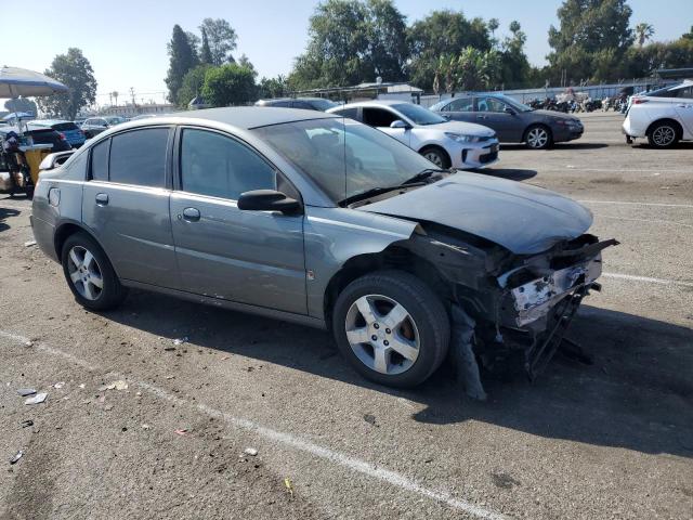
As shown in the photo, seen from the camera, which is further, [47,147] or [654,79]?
[654,79]

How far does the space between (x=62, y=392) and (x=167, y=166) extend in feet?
5.88

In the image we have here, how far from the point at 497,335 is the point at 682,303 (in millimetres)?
2283

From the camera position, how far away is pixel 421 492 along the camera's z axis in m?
2.69

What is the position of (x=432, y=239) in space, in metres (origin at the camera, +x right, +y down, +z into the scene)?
(0.50, -0.12, 3.32)

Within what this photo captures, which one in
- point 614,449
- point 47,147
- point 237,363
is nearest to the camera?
point 614,449

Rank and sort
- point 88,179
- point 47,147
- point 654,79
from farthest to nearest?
point 654,79, point 47,147, point 88,179

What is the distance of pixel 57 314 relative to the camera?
5246 millimetres

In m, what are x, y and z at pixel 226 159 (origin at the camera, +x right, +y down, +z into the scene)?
(-0.87, -0.72, 4.14)

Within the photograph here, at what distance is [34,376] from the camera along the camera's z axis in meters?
4.09

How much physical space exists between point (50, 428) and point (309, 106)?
14.3 m

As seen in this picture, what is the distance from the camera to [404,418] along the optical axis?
3.30 m

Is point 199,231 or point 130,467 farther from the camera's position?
point 199,231

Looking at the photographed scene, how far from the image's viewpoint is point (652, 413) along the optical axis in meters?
3.20

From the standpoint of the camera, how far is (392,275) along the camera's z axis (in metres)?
3.45

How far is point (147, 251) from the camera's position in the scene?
4516 millimetres

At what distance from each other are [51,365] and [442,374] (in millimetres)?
2851

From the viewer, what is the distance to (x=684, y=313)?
4.48 meters

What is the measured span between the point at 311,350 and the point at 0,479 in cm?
205

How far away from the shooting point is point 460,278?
3203 mm

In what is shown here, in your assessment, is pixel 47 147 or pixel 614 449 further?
pixel 47 147

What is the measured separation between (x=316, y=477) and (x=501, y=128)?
14.2 m

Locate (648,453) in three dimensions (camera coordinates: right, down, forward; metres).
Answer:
(1.51, 0.97, 2.87)
